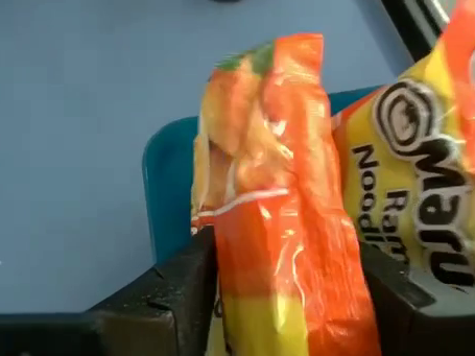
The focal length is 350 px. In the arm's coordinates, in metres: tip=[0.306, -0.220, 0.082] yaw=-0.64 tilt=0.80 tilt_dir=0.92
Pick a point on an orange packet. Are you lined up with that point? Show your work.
Orange packet: at (278, 209)
Going straight down, the gripper lands at: (278, 248)
Error right in the picture ≈ -0.004 m
Error up in the picture ≈ -0.001 m
Picture right, in the arm's axes = (cos(yaw), sin(yaw)) = (cos(-0.64), sin(-0.64)) = (0.802, -0.597)
Picture up, in the arm's axes = (-sin(yaw), cos(yaw)) = (0.597, 0.802)
Move = error right × picture right + error up × picture up = -0.004 × (0.802, -0.597) + (-0.001) × (0.597, 0.802) = (-0.004, 0.002) m
Goal = tip + move = (0.306, -0.220) + (-0.004, 0.002) = (0.302, -0.218) m
Distance to move = √((-0.004)² + 0.002²) = 0.004 m
Lined up (within 0.02 m)? 0.004 < 0.02, so yes
